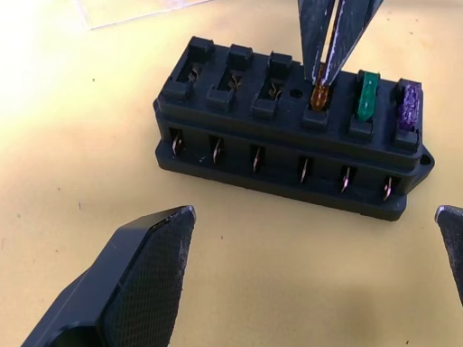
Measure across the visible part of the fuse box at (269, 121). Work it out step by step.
Physical span ≈ 10.1 cm
Endpoints: (158, 96), (433, 158)
Span in pixels = √((433 - 158)² + (158 - 96)²) = 282 px
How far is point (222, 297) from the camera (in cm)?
11.2
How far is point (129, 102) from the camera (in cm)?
15.1
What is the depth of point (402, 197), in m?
0.124
